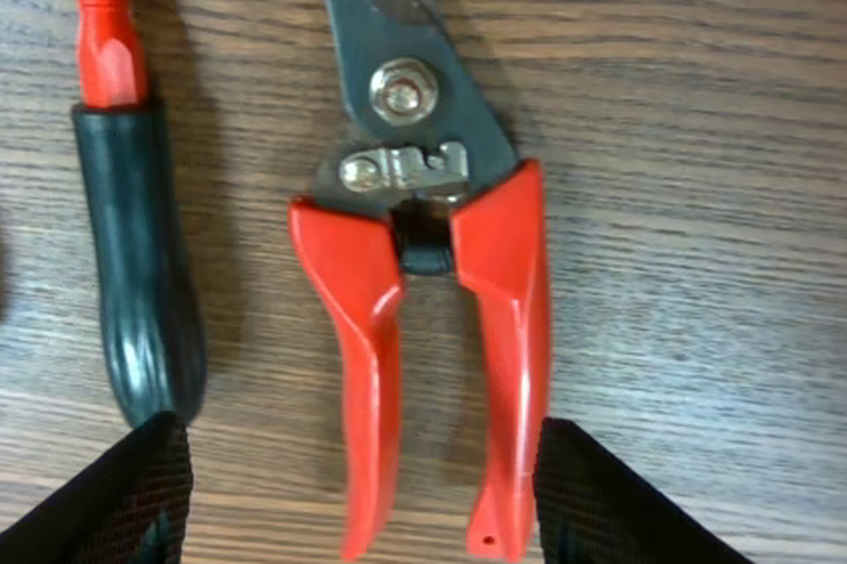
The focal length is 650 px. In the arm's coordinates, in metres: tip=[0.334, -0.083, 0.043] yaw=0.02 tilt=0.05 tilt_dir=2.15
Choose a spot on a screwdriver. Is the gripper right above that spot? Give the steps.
Screwdriver: at (152, 327)
Where the gripper would land: (366, 308)
Offset right in the picture ≈ -0.044 m
Offset up in the picture ≈ -0.005 m
Picture right, in the arm's axes = (cos(yaw), sin(yaw)) = (cos(0.02), sin(0.02)) = (1.000, 0.020)
Picture up, in the arm's axes = (-sin(yaw), cos(yaw)) = (-0.020, 1.000)
Move = offset right · picture right + offset up · picture up = -0.044 · (1.000, 0.020) + (-0.005) · (-0.020, 1.000) = (-0.044, -0.006) m
Target = tip + move = (0.334, -0.083) + (-0.044, -0.006) = (0.290, -0.089) m
Distance to move = √((-0.044)² + (-0.006)²) = 0.044 m
Lined up (within 0.02 m)? 0.044 ≥ 0.02, so no
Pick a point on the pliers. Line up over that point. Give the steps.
Pliers: at (421, 204)
Where the gripper would land: (366, 308)
Offset right in the picture ≈ 0.010 m
Offset up in the picture ≈ 0.019 m
Picture right, in the arm's axes = (cos(yaw), sin(yaw)) = (cos(0.02), sin(0.02)) = (1.000, 0.020)
Picture up, in the arm's axes = (-sin(yaw), cos(yaw)) = (-0.020, 1.000)
Move = offset right · picture right + offset up · picture up = 0.010 · (1.000, 0.020) + 0.019 · (-0.020, 1.000) = (0.010, 0.019) m
Target = tip + move = (0.334, -0.083) + (0.010, 0.019) = (0.344, -0.064) m
Distance to move = √(0.010² + 0.019²) = 0.021 m
Lined up already (within 0.02 m)? 0.021 ≥ 0.02, so no
